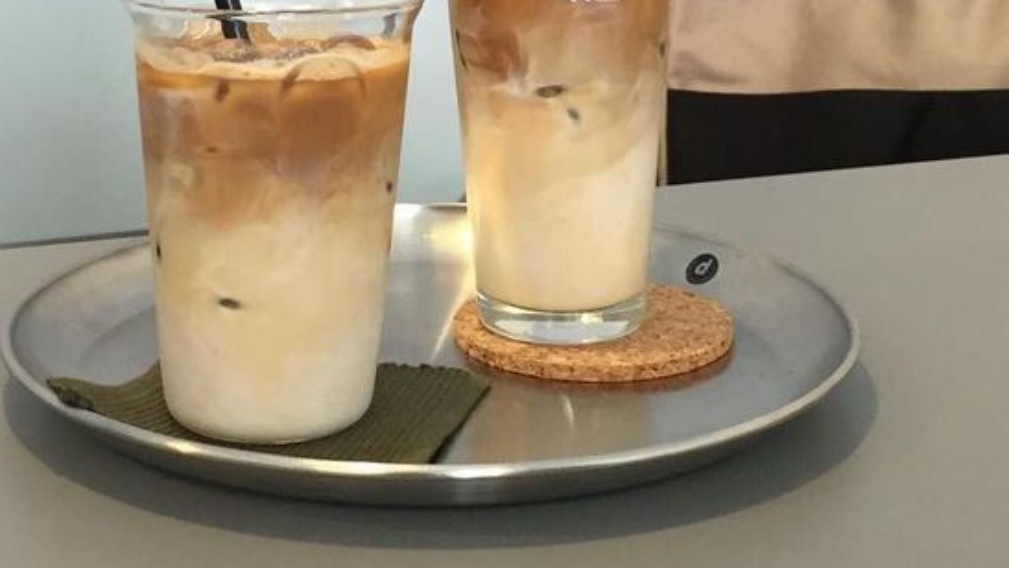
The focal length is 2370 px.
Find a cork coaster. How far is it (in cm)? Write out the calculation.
Location: (622, 360)
Edges: (467, 353), (733, 334)
Size in pixels = √((733 - 467)² + (353 - 334)²) = 267 px
True size ≈ 8.9 cm
Depth = focal length · true size / size in pixels = 2370 · 8.9 / 267 = 79.0 cm
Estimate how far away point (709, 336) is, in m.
0.798
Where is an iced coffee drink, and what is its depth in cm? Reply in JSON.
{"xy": [270, 198], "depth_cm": 72.0}
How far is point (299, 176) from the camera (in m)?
0.721
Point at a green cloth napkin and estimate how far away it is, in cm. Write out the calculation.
Location: (373, 437)
Edges: (48, 386), (465, 415)
Size in pixels = √((465 - 48)² + (415 - 386)²) = 418 px
True size ≈ 13.0 cm
Depth = focal length · true size / size in pixels = 2370 · 13.0 / 418 = 73.7 cm
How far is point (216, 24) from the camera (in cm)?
73.2
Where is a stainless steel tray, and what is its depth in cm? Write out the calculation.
Location: (517, 412)
Edges: (15, 375), (842, 375)
Size in pixels = 842 - 15 = 827 px
True size ≈ 26.6 cm
Depth = focal length · true size / size in pixels = 2370 · 26.6 / 827 = 76.2 cm
